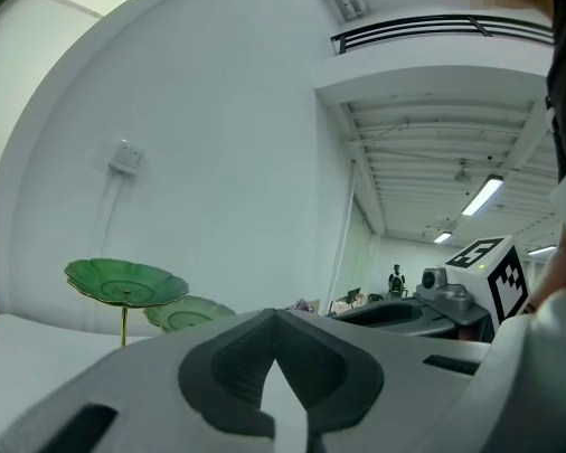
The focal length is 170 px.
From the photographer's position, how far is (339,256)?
1.86m

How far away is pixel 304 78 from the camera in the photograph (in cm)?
104.1

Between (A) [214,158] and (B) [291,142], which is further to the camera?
(B) [291,142]

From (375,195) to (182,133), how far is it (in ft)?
10.46

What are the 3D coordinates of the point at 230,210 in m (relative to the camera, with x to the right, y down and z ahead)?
(-0.225, -0.068, 0.708)

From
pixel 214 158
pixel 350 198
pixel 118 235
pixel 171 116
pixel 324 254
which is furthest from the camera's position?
pixel 350 198

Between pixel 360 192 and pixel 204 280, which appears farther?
pixel 360 192

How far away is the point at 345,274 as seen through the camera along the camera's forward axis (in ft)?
9.52

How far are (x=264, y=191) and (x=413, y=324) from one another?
0.81 meters

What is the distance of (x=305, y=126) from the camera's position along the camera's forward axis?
3.614 ft

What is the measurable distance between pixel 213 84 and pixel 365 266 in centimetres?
486.8

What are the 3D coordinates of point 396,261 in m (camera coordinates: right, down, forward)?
(3.411, 1.033, 4.537)

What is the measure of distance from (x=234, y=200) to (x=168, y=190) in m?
0.28

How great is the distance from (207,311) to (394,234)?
5587 mm

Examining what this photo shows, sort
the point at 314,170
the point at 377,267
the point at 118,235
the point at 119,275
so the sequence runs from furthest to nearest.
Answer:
the point at 377,267 → the point at 314,170 → the point at 118,235 → the point at 119,275

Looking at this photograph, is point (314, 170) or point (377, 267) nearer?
point (314, 170)

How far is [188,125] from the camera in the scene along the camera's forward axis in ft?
1.66

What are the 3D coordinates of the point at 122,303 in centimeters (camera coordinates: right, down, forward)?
(-16.8, 8.2, 12.5)

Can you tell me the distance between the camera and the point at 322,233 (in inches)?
58.47

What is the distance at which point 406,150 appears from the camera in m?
1.79

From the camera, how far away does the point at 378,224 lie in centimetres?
413.7

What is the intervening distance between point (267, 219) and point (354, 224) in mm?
2473

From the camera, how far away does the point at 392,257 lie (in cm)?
462.4
